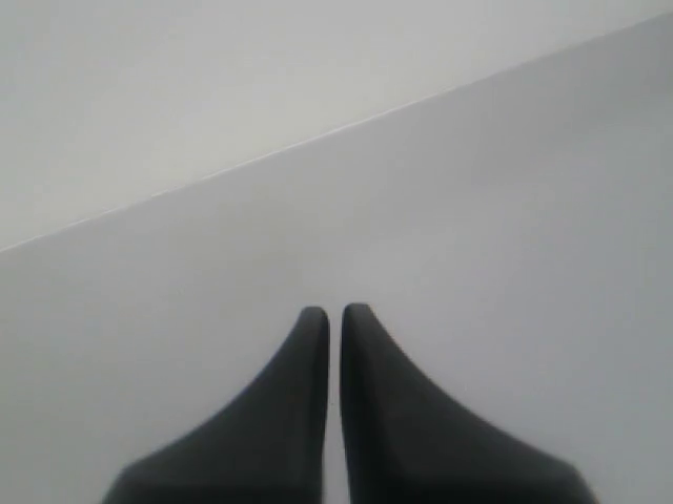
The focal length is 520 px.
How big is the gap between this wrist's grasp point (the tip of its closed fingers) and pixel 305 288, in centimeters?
46.1

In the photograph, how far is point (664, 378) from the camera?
461 mm

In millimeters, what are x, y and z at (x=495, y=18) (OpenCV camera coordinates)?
(222, -290, 719)

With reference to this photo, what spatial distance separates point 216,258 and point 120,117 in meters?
0.204

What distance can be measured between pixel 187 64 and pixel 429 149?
322 mm

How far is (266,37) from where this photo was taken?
62.7cm

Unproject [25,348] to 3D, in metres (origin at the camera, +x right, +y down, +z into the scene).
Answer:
(-0.338, 0.131, 0.572)

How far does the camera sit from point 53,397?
0.528 meters

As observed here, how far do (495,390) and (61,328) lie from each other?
0.468 m

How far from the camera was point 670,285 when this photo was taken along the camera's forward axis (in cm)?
52.2

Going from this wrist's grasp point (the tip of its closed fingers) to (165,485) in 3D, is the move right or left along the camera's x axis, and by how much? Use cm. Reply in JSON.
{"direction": "left", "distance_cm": 1.8}

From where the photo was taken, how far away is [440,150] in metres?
0.687

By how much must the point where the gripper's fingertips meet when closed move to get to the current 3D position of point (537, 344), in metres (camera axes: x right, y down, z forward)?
(0.191, 0.078, 0.374)

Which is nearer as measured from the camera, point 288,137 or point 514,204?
point 514,204

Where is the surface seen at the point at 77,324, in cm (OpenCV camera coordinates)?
(-28.9, 10.8, 58.7)

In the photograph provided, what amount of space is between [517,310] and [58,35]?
1.805ft

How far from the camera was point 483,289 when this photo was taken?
54.1 cm

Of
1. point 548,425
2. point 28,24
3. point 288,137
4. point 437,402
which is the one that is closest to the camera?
point 437,402

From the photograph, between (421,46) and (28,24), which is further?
(421,46)

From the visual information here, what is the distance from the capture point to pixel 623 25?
2.666ft

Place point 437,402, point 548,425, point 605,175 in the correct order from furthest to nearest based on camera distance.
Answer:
1. point 605,175
2. point 548,425
3. point 437,402

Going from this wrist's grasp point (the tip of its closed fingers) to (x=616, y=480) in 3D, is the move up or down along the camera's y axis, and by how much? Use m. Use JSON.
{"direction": "down", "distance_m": 0.167}

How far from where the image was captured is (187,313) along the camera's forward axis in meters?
0.581

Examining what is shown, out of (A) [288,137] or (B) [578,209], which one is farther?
(A) [288,137]

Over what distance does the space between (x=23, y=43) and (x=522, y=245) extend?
567 millimetres

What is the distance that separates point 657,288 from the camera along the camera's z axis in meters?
0.520

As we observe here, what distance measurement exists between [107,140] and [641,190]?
633mm
